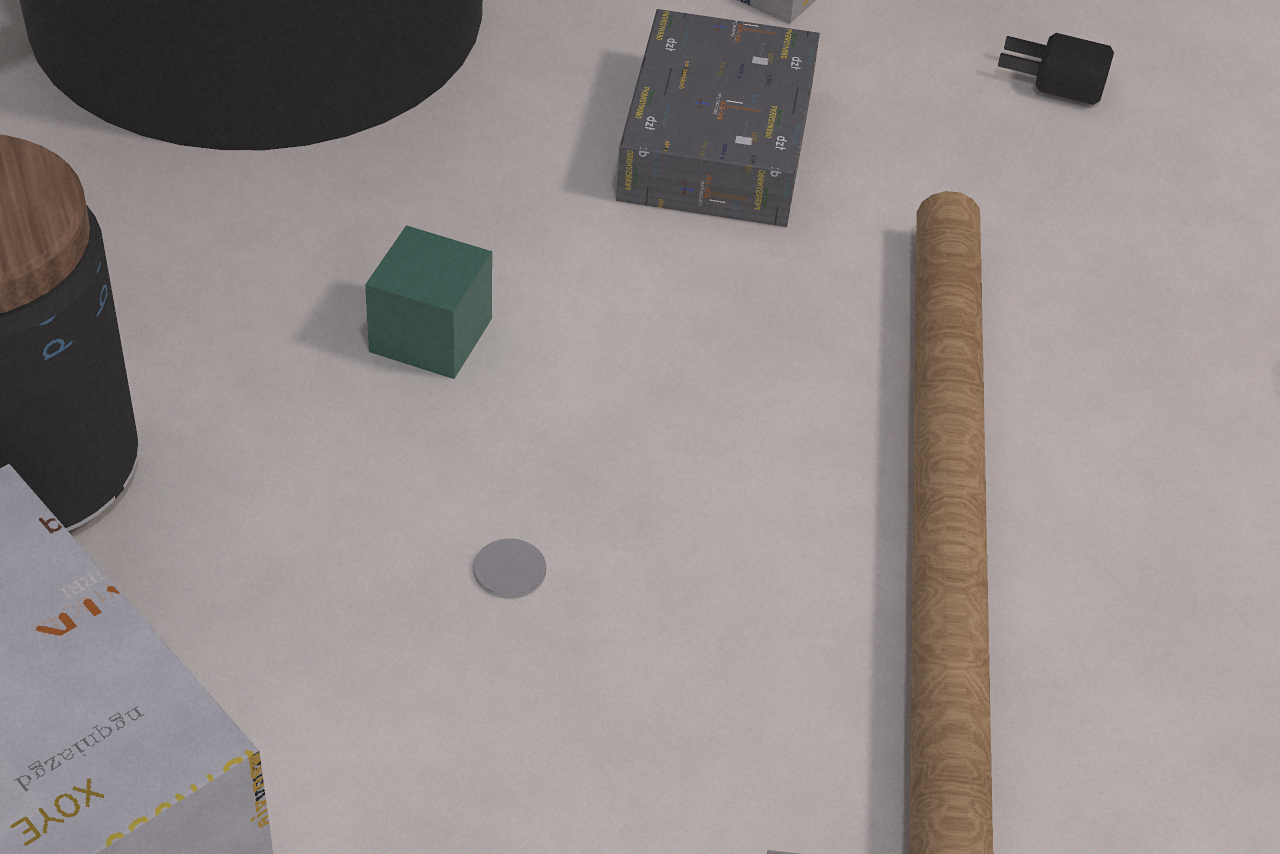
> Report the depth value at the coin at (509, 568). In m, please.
Roughly 0.704 metres from the viewpoint.
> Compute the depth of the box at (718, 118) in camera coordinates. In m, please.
Maybe 0.828 metres.
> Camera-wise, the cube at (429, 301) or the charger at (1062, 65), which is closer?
I'd say the cube.
